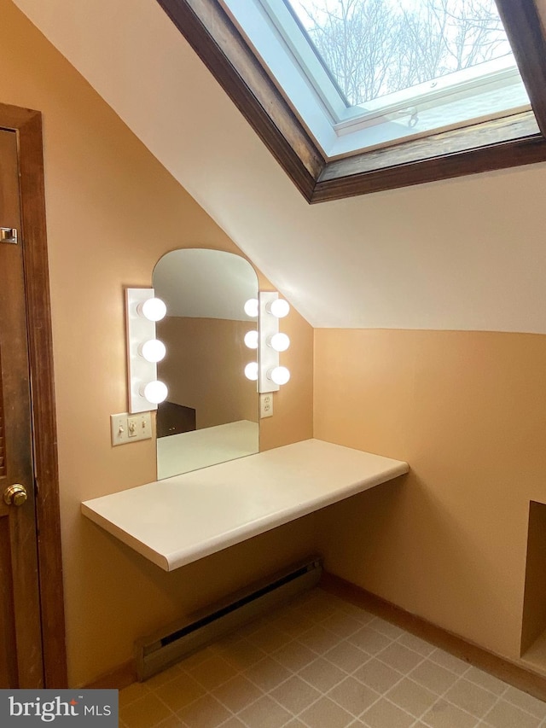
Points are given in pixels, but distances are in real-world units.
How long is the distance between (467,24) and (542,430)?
121 centimetres

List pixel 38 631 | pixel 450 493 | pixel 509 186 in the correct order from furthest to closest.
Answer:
pixel 450 493 → pixel 38 631 → pixel 509 186

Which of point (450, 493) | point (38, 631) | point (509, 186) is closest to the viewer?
point (509, 186)

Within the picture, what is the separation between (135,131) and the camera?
167 centimetres

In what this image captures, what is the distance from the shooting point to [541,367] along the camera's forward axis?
5.49ft

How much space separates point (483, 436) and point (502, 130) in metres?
1.06

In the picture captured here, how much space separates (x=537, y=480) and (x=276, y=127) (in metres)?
1.40

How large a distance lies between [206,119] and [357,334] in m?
1.07

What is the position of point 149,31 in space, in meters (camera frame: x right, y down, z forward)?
(-0.32, -0.85, 1.30)

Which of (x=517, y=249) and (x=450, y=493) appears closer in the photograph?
(x=517, y=249)

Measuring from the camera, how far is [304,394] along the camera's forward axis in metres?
2.38

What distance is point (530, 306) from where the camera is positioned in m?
1.60

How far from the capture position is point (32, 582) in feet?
5.15

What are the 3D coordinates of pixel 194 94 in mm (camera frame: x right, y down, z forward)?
(-218, -754, 1428)

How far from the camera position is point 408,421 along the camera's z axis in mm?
2051

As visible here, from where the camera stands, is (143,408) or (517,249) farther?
(143,408)

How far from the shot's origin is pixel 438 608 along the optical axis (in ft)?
6.63

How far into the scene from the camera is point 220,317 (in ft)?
6.76

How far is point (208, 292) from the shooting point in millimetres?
1982

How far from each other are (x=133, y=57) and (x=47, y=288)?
2.27ft

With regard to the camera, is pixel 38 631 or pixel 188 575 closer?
pixel 38 631

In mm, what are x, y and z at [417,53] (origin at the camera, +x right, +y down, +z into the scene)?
(377, -809, 1330)

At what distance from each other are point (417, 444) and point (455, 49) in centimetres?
135
